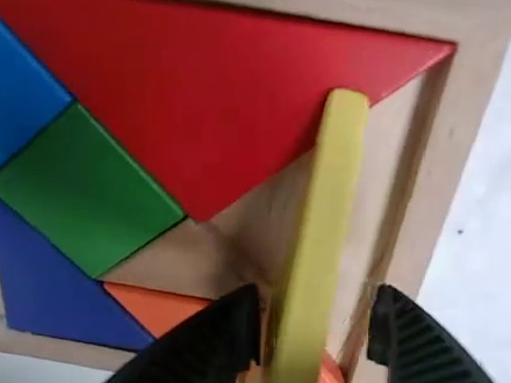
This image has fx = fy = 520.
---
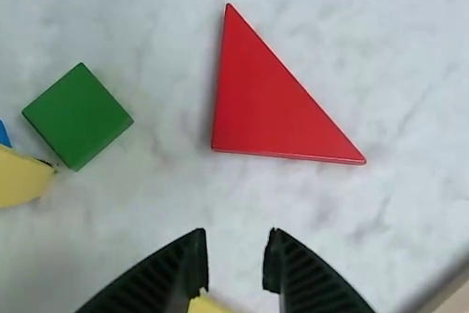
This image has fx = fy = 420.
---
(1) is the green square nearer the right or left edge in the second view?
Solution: Left.
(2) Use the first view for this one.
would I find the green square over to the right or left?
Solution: Left.
